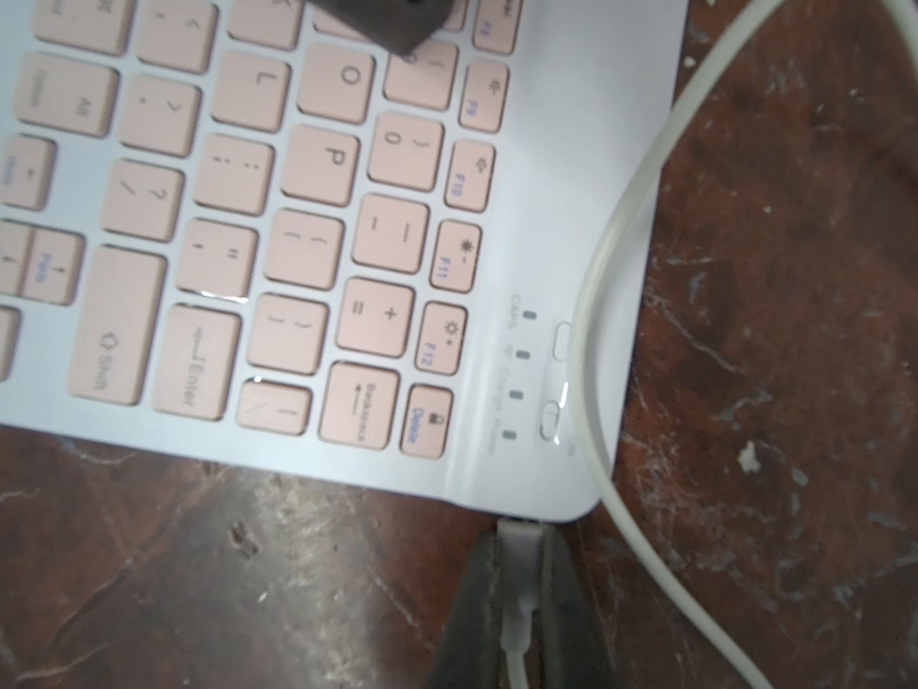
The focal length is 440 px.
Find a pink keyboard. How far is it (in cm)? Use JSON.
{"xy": [93, 15], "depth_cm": 9.3}
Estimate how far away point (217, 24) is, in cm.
9.5
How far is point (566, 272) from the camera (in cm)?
9.7
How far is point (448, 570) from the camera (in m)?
0.10
